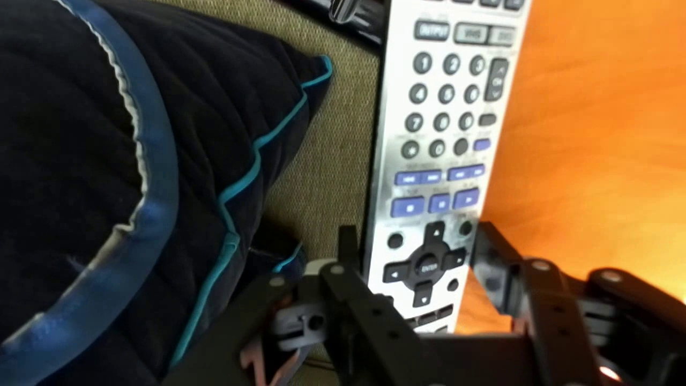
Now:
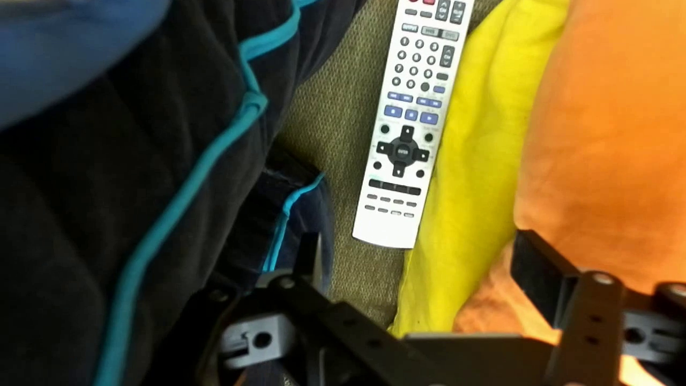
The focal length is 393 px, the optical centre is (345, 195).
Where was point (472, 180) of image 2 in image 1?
hidden
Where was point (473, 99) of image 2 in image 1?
hidden
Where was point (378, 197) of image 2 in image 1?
hidden
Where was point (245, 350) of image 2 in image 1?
on the gripper
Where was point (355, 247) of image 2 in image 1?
hidden
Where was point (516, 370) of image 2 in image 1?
on the gripper
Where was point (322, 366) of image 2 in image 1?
on the gripper
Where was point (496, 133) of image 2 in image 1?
hidden
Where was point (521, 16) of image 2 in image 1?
hidden
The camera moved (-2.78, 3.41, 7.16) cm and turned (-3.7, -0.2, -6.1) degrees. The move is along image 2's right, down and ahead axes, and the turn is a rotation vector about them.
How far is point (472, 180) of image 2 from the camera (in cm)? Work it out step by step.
Same point in image 1: hidden, so can't triangulate
Depth ≈ 26.4 cm
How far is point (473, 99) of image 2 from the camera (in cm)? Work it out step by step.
Same point in image 1: hidden, so can't triangulate
Depth ≈ 26.8 cm
